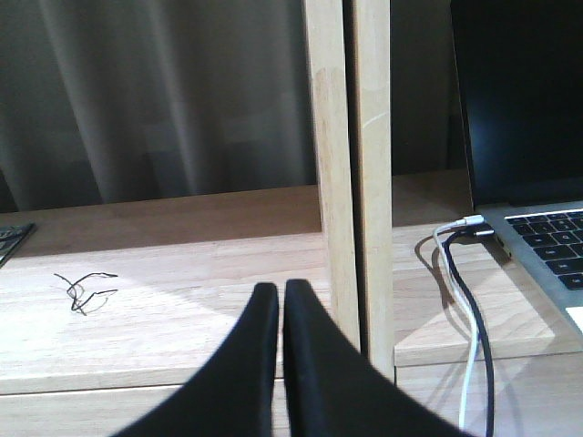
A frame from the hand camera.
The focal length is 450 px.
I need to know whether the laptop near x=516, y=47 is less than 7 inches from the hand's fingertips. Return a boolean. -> False
